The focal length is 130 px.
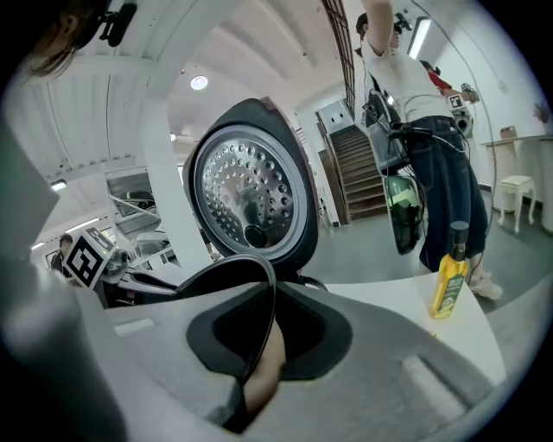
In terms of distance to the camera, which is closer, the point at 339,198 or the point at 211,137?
the point at 211,137

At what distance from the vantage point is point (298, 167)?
0.460ft

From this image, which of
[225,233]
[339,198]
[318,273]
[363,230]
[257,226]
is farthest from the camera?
[339,198]

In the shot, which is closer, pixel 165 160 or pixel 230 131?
pixel 230 131

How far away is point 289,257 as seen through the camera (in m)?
0.195

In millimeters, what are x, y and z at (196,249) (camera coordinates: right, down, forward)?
(-695, 304, 1057)

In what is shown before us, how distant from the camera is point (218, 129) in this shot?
16.5cm

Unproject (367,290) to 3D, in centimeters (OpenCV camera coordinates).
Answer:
(26.4, 20.9, 28.9)

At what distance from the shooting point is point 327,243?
180.9cm

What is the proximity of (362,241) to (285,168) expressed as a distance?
175.1 cm

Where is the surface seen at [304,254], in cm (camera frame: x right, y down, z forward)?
(4.4, 5.4, 17.8)

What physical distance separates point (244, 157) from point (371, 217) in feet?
7.686

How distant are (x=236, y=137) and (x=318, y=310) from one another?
8.27 inches

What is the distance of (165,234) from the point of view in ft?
3.649

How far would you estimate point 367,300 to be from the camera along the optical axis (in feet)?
0.856

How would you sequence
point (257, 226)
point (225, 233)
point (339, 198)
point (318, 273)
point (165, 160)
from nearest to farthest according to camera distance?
point (257, 226), point (225, 233), point (165, 160), point (318, 273), point (339, 198)

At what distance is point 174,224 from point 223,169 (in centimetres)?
108.3

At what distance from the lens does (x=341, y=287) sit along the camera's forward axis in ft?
1.137

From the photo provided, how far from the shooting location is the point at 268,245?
0.224 m

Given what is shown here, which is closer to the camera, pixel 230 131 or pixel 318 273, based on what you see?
pixel 230 131

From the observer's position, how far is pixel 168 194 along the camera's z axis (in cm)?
94.5

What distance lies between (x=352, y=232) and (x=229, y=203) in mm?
1977

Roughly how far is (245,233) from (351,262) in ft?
4.649
